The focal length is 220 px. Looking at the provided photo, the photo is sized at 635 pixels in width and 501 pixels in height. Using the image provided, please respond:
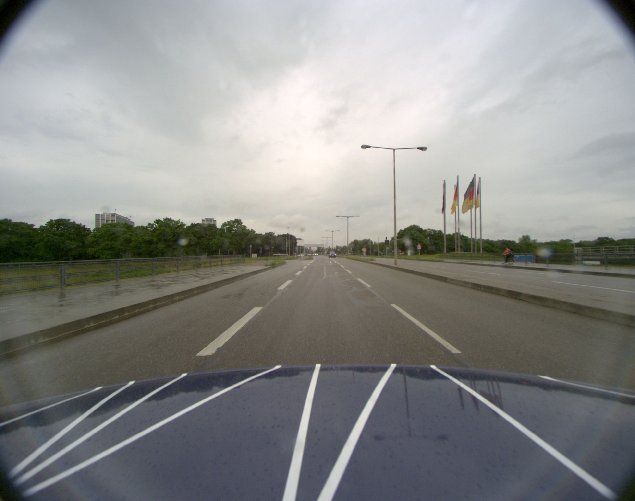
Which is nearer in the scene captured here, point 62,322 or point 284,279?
point 62,322

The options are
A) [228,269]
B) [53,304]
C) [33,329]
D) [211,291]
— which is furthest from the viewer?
[228,269]

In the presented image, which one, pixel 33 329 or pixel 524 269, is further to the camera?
pixel 524 269

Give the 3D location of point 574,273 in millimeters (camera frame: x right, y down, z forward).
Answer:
(17947, 1446, 15621)

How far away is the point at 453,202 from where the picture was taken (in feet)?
178

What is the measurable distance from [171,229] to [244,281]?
5845 cm

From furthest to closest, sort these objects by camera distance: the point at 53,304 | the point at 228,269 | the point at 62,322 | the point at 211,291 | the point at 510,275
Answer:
the point at 228,269, the point at 510,275, the point at 211,291, the point at 53,304, the point at 62,322

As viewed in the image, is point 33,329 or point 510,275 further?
point 510,275

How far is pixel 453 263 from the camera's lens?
99.4ft

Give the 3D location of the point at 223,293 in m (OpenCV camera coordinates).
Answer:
(-4.05, 1.72, 9.47)

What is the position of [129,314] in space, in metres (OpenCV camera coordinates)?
(-5.04, 1.64, 5.94)

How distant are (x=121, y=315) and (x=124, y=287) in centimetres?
510

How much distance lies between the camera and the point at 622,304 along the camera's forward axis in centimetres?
626

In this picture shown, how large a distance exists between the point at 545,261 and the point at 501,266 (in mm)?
4473

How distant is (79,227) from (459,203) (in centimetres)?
9887

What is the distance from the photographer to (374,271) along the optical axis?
1683 cm

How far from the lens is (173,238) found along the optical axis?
58.0m

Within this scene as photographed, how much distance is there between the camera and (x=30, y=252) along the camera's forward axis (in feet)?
187

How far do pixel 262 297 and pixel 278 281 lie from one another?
4.33 meters

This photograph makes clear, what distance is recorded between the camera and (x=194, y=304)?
755cm

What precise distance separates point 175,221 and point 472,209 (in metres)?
79.9

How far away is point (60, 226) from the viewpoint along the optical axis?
5875 cm

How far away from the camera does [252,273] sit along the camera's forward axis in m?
16.3
